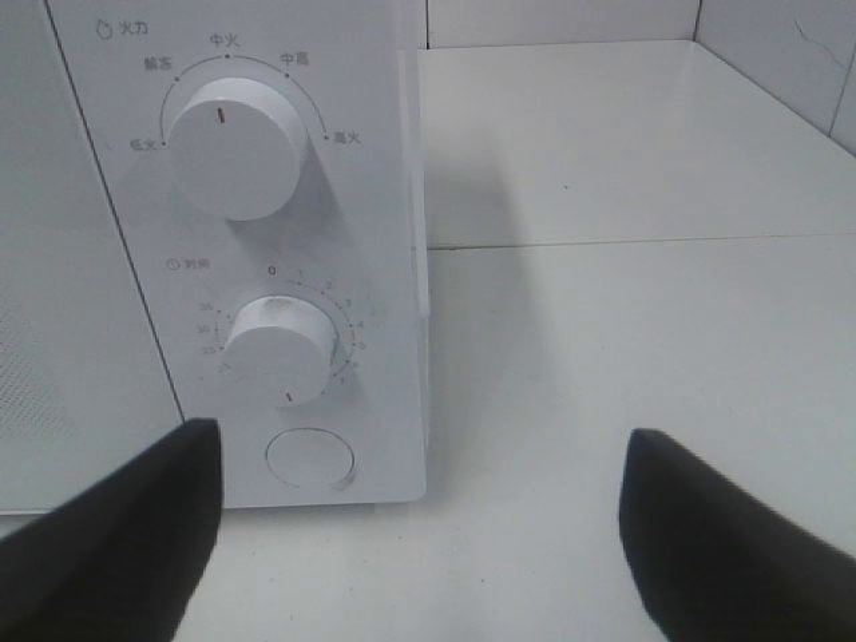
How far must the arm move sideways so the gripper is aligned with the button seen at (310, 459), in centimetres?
4.5 cm left
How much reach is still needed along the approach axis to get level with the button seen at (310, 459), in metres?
approx. 0.131 m
